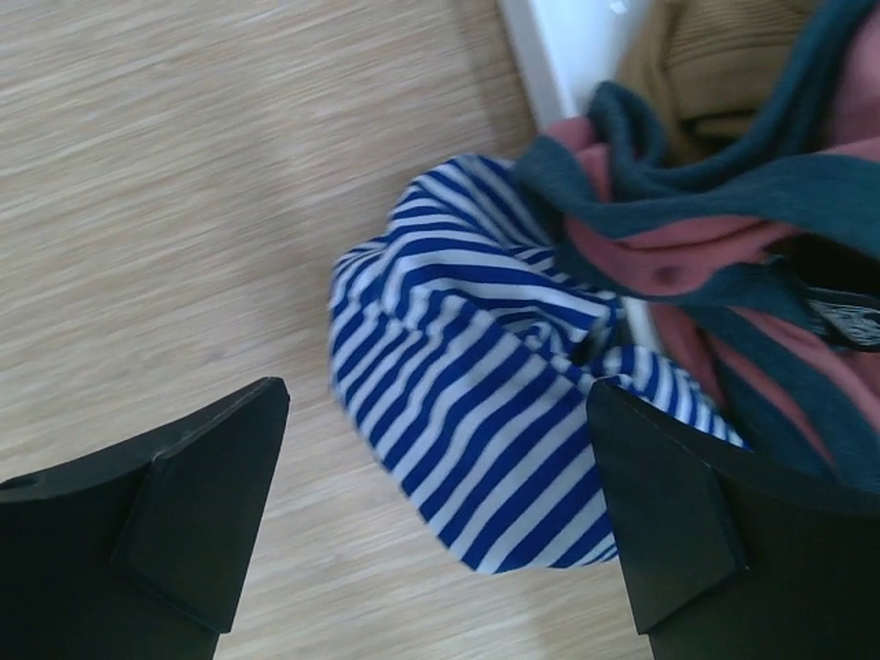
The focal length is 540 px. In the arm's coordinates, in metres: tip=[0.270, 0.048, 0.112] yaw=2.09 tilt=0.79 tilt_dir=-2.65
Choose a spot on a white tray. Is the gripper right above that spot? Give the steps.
White tray: pixel (569, 41)
Spot straight below the gripper: (431, 379)
Gap right in the picture ≈ 0.057 m
Gap up in the picture ≈ 0.131 m
Picture right, in the arm's axes = (cos(yaw), sin(yaw)) = (cos(2.09), sin(2.09)) = (-0.496, 0.868)
Picture up, in the arm's axes = (-sin(yaw), cos(yaw)) = (-0.868, -0.496)
Move = gap right * picture right + gap up * picture up = 0.057 * (-0.496, 0.868) + 0.131 * (-0.868, -0.496) = (-0.142, -0.016) m
Target = tip + move = (0.270, 0.048) + (-0.142, -0.016) = (0.128, 0.032) m
Length of the move = sqrt((-0.142)^2 + (-0.016)^2) = 0.143 m
Lined up (within 0.02 m)? 0.143 >= 0.02, so no
